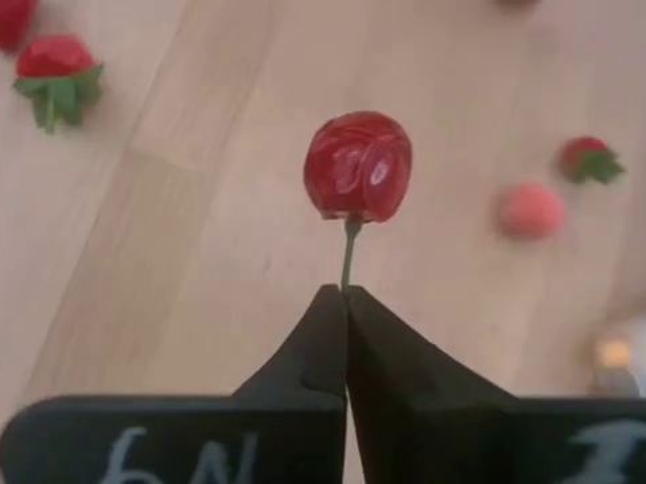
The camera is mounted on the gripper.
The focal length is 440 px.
**Give me the range from the camera to the small red cherry seen at [358, 167]. In cm, please. Reply in plain English.**
About 9.2 cm.

**Give me the depth of the surface at [466, 62]. In cm, please. Reply in plain English.**
About 25.5 cm from the camera.

**Does the camera see the surface at [533, 167] at a greater distance than the surface at [300, 370]? Yes or no?**
Yes.

**Give me the depth of the surface at [28, 194]. In cm, please. Reply in plain English.**
Maybe 19.1 cm.

**Please determine how far apart the surface at [517, 457] and the small red cherry seen at [358, 167] are. In cm, please. Reply in plain English.**
Approximately 6.5 cm.

